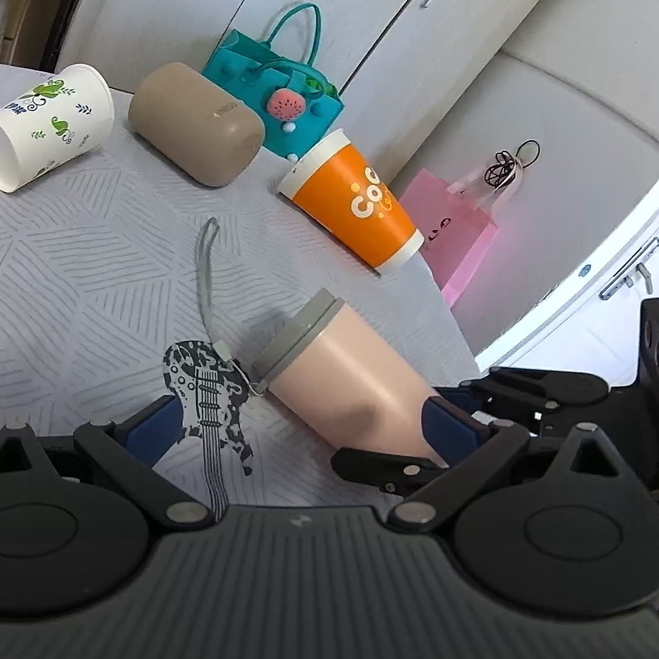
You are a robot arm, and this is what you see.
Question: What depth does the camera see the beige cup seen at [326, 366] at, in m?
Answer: 0.180 m

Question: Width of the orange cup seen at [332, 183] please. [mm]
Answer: 69 mm

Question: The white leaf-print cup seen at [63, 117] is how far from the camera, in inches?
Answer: 7.3 in

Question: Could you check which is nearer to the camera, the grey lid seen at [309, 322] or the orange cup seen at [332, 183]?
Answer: the grey lid

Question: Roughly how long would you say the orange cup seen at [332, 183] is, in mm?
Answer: 137 mm

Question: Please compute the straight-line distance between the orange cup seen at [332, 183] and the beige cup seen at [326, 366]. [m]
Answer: 0.215 m

